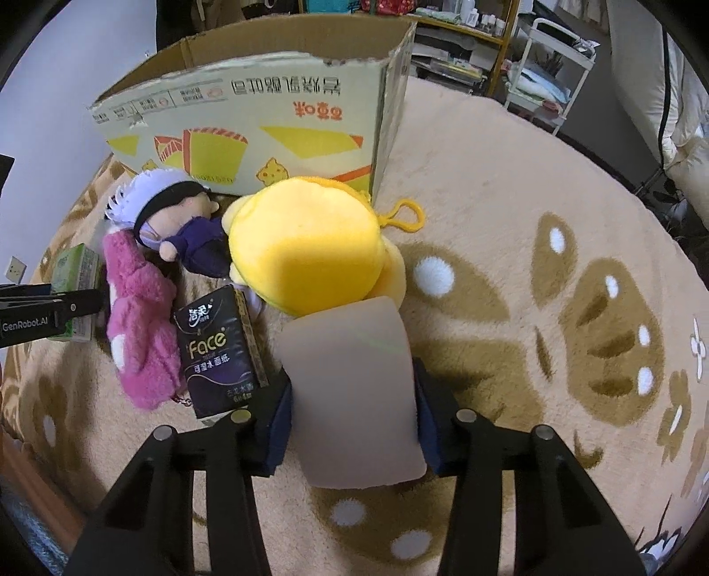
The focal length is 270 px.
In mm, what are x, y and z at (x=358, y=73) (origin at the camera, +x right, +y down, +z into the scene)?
(2, -91, 86)

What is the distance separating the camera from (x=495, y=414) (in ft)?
0.453

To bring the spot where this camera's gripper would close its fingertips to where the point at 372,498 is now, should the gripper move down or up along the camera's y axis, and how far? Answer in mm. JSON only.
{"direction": "down", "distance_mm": 80}

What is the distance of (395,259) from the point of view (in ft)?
0.473

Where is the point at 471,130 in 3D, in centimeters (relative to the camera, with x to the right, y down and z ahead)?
(12.5, -17.4, 23.4)

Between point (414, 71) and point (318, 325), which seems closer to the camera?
point (318, 325)

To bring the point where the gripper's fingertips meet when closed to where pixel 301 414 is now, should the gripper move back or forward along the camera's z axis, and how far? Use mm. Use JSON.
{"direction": "back", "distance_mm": 38}

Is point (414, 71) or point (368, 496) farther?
point (414, 71)

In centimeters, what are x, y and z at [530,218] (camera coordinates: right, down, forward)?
(14.9, -6.4, 19.0)

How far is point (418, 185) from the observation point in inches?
7.79

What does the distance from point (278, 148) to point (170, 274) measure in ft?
0.406

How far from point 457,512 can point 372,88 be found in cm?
14.3

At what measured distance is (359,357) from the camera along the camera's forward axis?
0.094 m

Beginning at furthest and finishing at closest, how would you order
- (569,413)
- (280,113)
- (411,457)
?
(569,413)
(280,113)
(411,457)

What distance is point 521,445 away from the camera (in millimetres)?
61

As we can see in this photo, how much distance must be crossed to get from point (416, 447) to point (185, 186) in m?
0.200

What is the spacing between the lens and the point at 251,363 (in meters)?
0.122

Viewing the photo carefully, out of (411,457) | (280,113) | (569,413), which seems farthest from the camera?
(569,413)

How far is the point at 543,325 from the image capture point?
157 mm

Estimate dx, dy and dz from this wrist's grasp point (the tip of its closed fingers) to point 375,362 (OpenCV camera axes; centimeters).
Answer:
(0.6, -1.3, -3.7)

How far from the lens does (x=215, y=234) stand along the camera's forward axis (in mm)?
153

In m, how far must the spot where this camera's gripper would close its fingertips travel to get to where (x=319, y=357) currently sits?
0.039

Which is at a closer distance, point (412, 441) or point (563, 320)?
point (412, 441)

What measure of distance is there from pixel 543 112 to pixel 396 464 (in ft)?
2.934

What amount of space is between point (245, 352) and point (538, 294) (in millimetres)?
193

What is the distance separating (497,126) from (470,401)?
295 mm

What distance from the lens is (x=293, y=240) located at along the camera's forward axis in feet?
0.427
